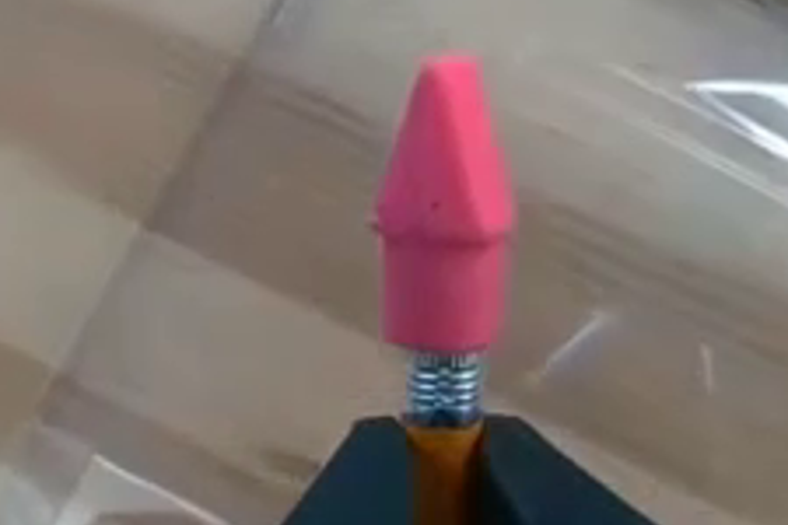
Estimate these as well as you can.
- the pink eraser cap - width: 0.5 inches.
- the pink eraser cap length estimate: 1.0 inches.
